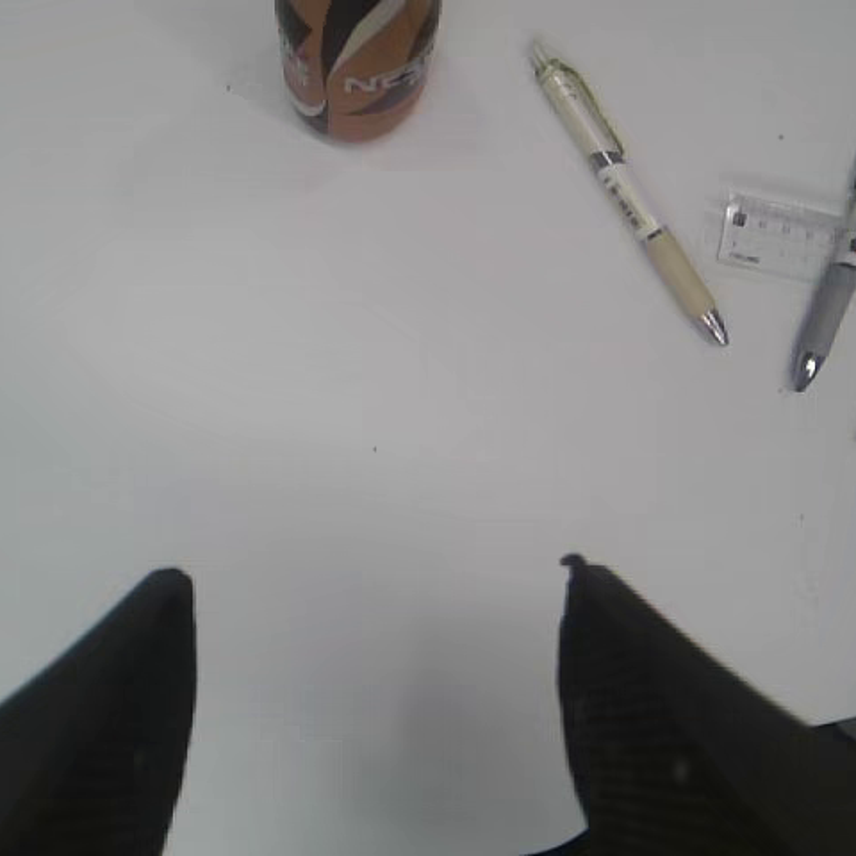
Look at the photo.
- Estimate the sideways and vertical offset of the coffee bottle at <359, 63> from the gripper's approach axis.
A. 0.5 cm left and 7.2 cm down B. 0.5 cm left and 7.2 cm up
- B
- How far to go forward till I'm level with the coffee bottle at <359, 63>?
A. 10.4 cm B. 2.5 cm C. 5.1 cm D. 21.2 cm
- D
